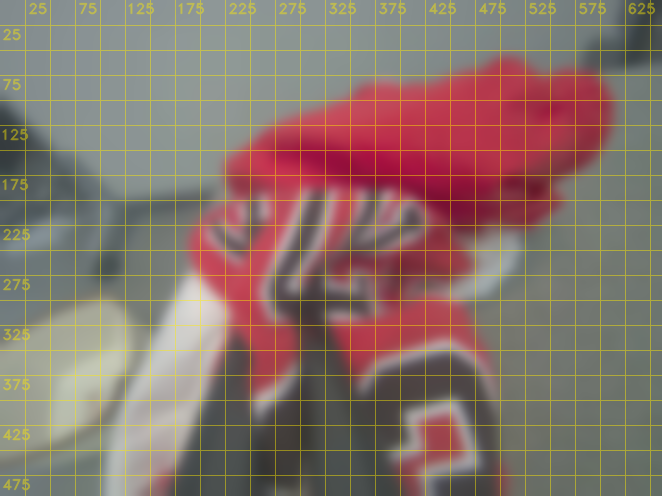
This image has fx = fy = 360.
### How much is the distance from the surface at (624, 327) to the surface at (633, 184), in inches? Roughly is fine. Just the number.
4

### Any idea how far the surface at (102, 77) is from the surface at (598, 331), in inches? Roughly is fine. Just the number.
28

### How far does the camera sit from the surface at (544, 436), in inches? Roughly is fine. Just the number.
6

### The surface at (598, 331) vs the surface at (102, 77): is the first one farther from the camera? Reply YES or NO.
NO.

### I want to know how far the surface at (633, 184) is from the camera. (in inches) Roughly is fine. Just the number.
9

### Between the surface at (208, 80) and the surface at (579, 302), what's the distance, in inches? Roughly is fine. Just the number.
22

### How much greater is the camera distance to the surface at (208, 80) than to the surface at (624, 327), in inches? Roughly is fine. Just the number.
15

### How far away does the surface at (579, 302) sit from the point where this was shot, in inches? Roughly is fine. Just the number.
8

